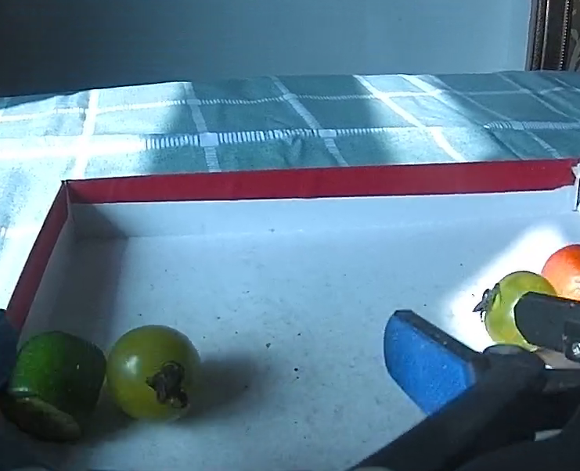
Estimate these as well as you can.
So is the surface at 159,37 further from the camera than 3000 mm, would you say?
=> No
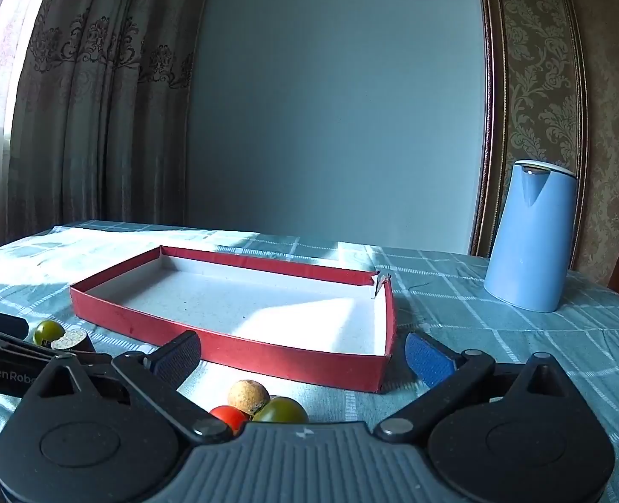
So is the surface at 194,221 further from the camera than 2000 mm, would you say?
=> No
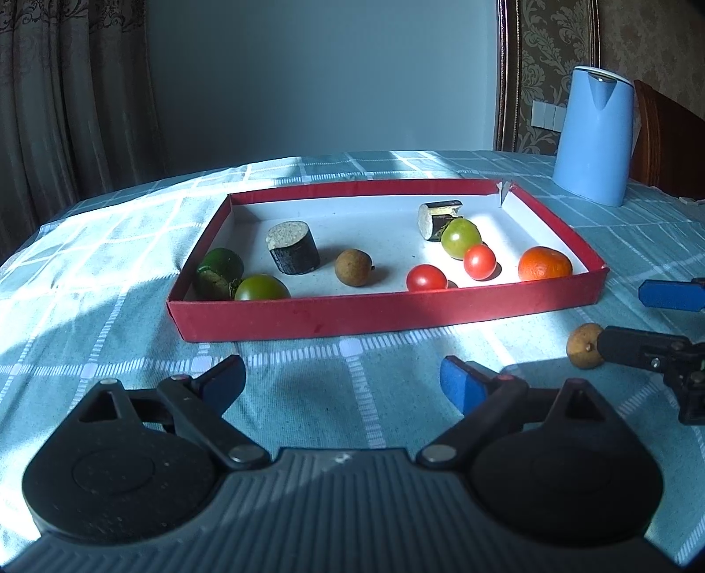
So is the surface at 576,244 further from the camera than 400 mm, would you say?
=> No
